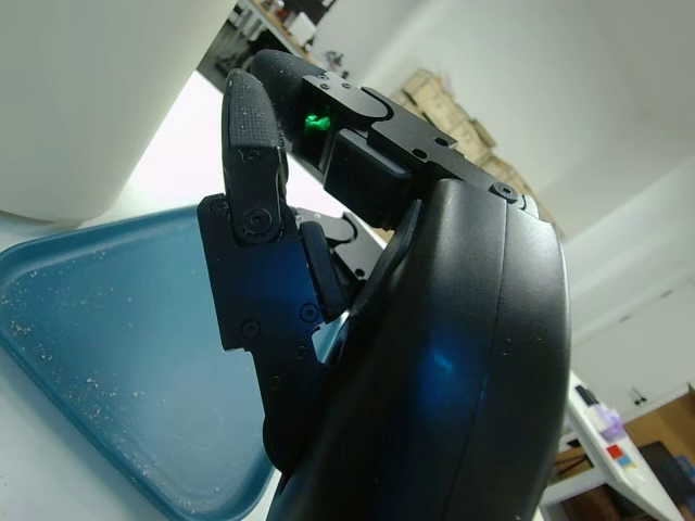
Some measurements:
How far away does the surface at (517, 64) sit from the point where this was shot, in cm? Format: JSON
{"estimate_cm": 285.7}
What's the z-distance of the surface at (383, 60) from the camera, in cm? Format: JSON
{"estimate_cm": 295.2}
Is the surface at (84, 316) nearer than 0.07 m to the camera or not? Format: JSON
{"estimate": false}
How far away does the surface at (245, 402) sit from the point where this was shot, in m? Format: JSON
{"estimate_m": 0.206}
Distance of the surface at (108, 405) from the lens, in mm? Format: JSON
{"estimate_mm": 155}
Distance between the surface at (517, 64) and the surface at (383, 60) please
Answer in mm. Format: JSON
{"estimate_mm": 1174}
